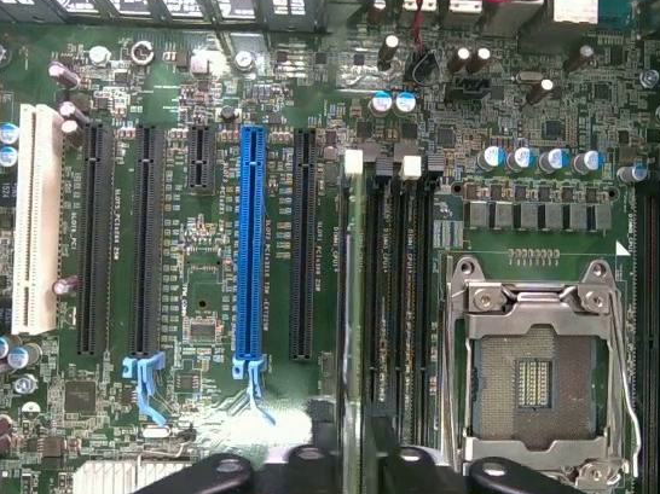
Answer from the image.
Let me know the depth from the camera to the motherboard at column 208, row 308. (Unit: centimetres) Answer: Approximately 19.2 centimetres.
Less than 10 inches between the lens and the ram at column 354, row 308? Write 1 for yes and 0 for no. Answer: 1
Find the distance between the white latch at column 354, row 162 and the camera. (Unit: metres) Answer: Approximately 0.178 metres.
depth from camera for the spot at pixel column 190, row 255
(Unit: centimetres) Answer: Approximately 19.2 centimetres.
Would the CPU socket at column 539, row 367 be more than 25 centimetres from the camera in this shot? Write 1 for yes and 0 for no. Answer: 0
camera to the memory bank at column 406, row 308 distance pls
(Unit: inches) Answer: Approximately 7.6 inches.
